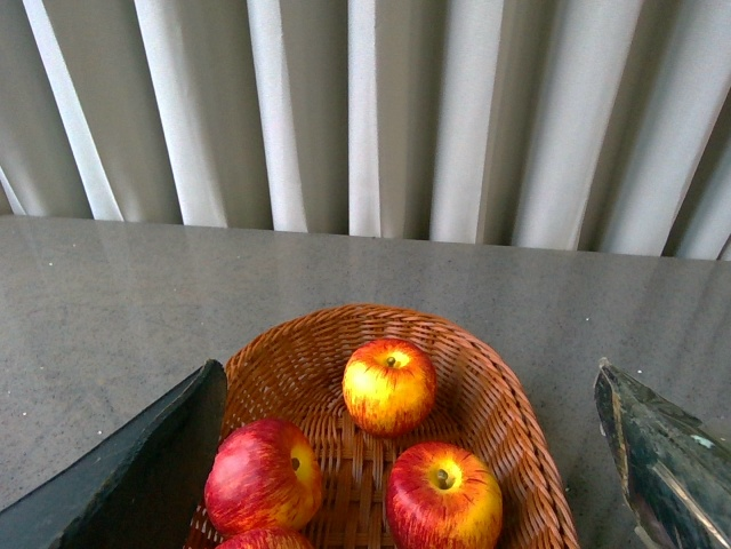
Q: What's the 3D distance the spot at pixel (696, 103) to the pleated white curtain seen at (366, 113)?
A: Around 0.405 meters, point to point.
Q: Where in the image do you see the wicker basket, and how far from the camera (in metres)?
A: (520, 429), 0.304 meters
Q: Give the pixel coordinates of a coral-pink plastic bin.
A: I can't see the coral-pink plastic bin here.
